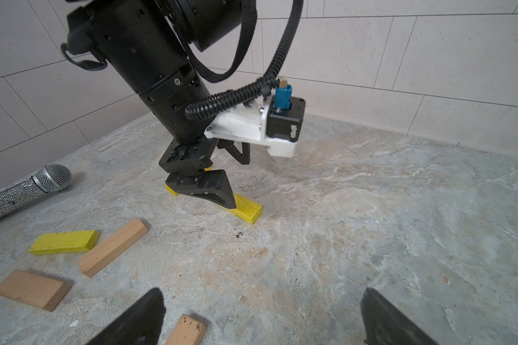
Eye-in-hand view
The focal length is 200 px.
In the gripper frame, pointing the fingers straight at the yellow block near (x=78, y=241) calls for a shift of 279 millimetres to the left and 127 millimetres down.
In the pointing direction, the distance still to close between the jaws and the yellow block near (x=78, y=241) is 175 millimetres.
